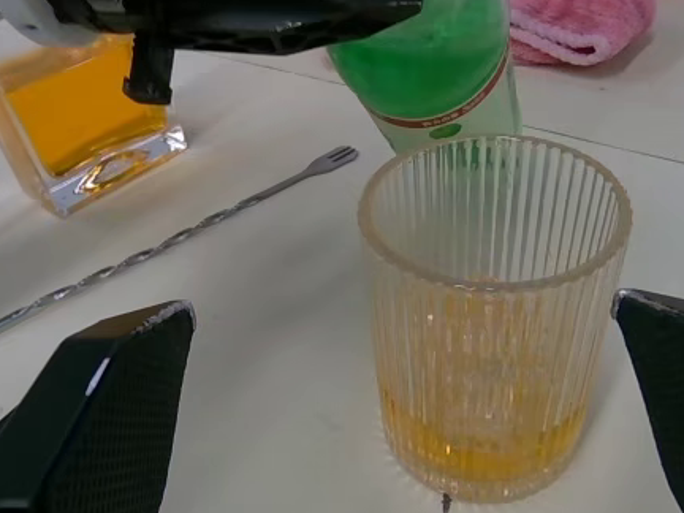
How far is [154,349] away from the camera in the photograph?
83 millimetres

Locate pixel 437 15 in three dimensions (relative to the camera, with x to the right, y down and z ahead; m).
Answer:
(0.029, -0.073, 0.190)

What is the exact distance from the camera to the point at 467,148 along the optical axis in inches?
7.11

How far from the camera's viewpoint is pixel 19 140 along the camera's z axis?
1.045ft

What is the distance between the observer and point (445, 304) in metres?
0.145

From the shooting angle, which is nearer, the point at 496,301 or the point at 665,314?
the point at 665,314

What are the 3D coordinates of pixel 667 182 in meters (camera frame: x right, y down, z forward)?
(0.160, -0.036, 0.307)

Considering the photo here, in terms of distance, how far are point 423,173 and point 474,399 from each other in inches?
2.53

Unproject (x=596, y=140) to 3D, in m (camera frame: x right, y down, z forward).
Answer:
(0.139, -0.063, 0.342)

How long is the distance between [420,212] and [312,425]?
8.8 centimetres

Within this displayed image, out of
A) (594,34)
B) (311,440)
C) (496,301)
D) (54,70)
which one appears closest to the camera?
(496,301)

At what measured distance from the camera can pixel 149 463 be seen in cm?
7.9

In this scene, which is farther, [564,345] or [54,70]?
[54,70]

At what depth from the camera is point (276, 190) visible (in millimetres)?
337

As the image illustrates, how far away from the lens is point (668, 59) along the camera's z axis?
407 millimetres

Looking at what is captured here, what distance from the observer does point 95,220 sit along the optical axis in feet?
1.103

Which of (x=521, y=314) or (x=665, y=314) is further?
(x=521, y=314)

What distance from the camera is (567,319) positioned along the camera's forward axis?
14.1 centimetres

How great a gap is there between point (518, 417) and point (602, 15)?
1.062 ft

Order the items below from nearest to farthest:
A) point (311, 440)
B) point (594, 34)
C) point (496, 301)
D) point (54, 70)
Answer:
1. point (496, 301)
2. point (311, 440)
3. point (54, 70)
4. point (594, 34)

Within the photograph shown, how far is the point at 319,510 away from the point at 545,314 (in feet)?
0.343

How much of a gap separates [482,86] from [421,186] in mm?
54

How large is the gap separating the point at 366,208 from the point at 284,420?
0.098 m
